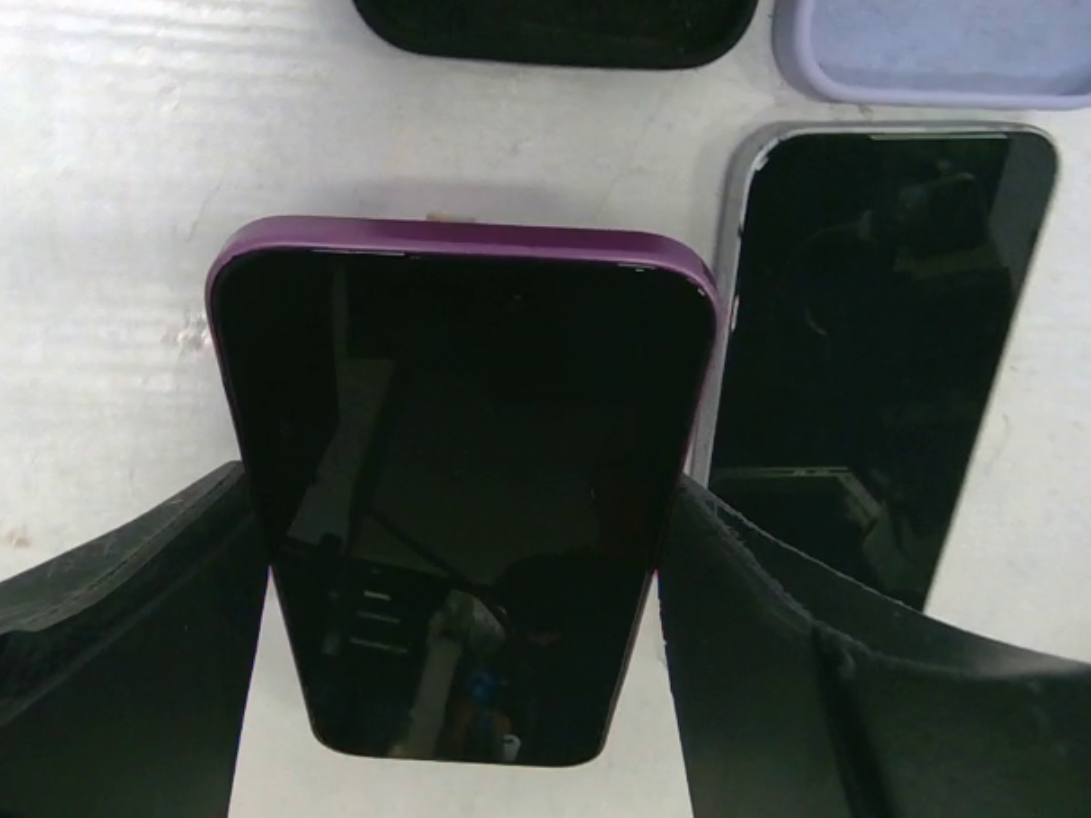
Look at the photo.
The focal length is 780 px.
Edge to edge, the purple phone case at (x=464, y=371) spans 0.070 metres.
Of the black case at (x=558, y=0) and the bare silver-edged phone at (x=883, y=351), the camera is farther from the bare silver-edged phone.
